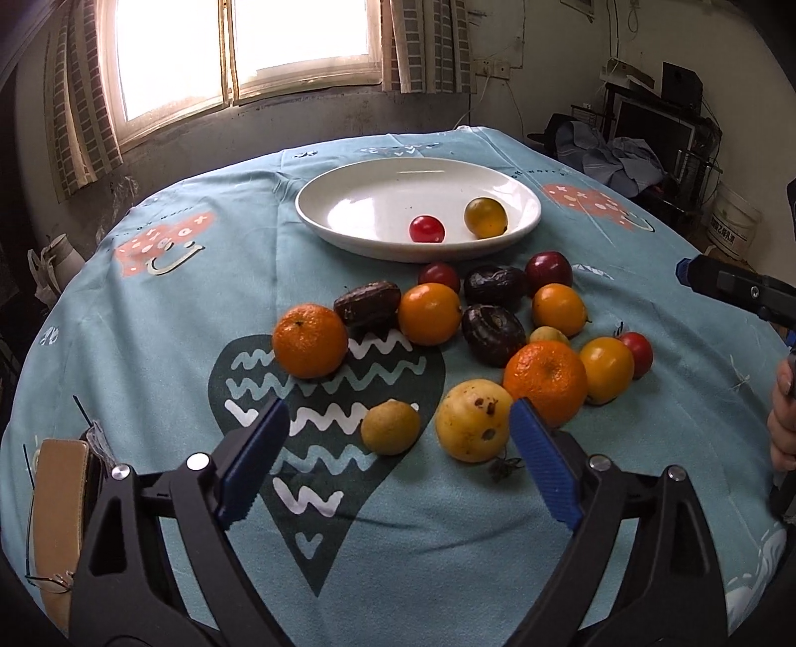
To make 'the small yellow fruit near (389, 427) is ___ the camera than the yellow-green fruit near (485, 218)' false, which would you put in the blank, farther from or closer to?
A) closer to B) farther from
=> B)
If something moved straight from the lens to each object at the same pace, which trip, to the small red tomato near (427, 229) or the small yellow fruit near (389, 427), would be slower?
A) the small red tomato B) the small yellow fruit
=> A)
If a gradient fades the image to black at its top edge, which of the spotted yellow fruit near (473, 421) or the yellow-green fruit near (485, 218) would be dimmed more?
A) the spotted yellow fruit B) the yellow-green fruit
=> B)
